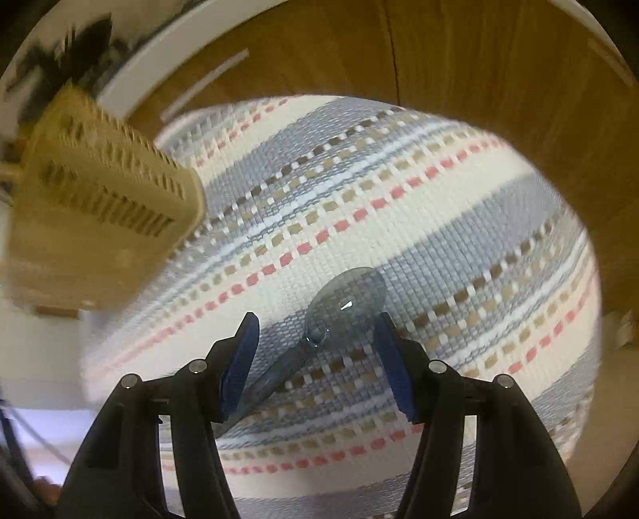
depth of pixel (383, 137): 13.8cm.
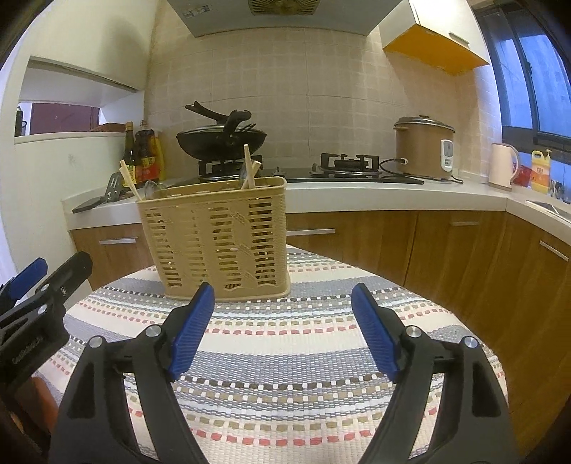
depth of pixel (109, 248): 46.1cm.
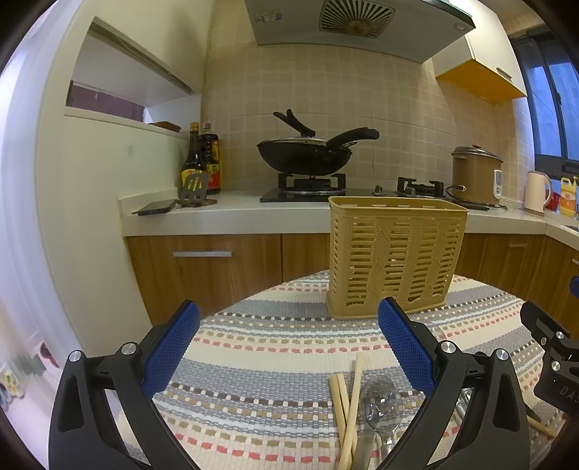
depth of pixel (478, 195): 66.6cm.
